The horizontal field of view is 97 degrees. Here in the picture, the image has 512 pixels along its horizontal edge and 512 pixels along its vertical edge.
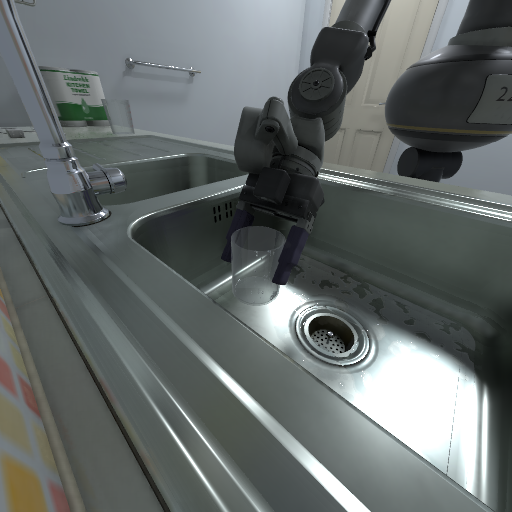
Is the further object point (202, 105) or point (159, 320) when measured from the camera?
point (202, 105)

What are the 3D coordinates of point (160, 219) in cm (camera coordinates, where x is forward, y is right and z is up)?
(30.5, -12.8, 4.9)

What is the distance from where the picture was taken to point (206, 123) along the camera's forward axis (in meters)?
1.72

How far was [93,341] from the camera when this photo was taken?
12.4 cm

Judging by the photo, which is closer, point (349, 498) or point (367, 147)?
point (349, 498)

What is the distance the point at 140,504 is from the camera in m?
0.08

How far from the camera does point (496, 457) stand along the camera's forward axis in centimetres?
21.9

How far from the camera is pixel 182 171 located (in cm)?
65.4

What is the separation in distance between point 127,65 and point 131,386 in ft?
5.56

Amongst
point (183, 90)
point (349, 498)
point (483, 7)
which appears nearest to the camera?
point (349, 498)

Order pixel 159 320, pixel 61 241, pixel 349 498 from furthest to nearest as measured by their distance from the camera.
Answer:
pixel 61 241 > pixel 159 320 > pixel 349 498

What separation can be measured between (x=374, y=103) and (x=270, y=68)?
0.95m

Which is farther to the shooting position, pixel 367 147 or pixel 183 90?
pixel 367 147

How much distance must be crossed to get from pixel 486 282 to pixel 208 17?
201.8 cm

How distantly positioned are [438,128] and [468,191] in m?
0.27

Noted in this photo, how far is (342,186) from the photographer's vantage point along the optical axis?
1.427 ft

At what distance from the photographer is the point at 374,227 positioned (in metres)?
0.42

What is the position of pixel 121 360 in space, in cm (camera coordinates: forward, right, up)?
(11.6, -6.9, -5.3)

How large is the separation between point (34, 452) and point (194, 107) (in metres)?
1.92

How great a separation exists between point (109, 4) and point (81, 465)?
1764 mm

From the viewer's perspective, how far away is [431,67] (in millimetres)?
533

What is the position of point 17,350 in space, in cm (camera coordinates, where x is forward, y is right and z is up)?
(11.5, -12.1, -4.8)

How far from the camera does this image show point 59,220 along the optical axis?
0.837ft
